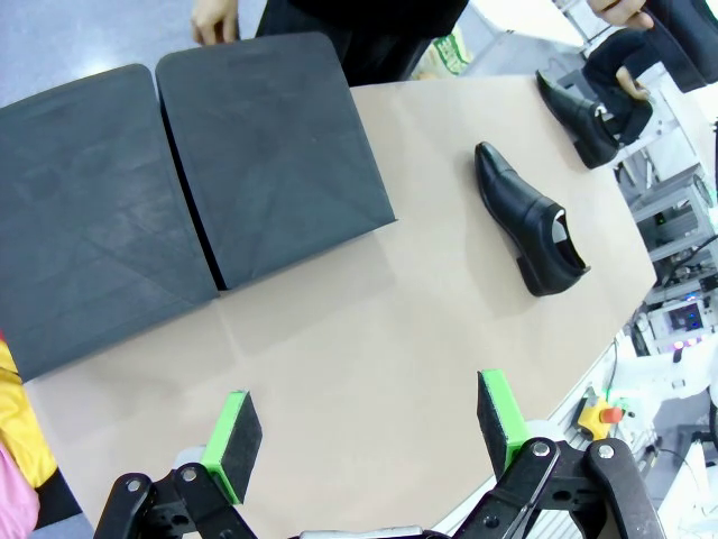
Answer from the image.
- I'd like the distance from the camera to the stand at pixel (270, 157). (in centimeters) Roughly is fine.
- 40 cm
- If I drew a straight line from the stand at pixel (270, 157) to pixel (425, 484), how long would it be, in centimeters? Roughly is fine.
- 43 cm
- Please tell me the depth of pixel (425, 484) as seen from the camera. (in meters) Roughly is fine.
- 0.46 m
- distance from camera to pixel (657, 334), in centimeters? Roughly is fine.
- 232 cm
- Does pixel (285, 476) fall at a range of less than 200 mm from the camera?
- No
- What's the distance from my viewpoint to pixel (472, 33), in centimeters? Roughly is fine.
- 185 cm
